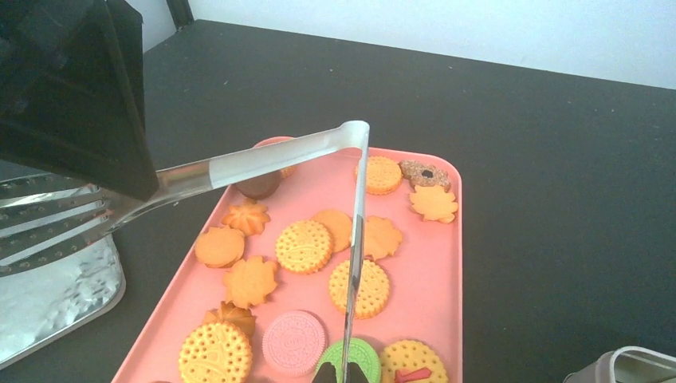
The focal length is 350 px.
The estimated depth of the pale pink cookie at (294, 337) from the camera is 243 millimetres.
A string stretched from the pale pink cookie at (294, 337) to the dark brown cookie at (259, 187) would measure 140 millimetres.
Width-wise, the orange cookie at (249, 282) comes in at 41 millimetres.
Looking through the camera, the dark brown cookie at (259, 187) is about 323 millimetres away.
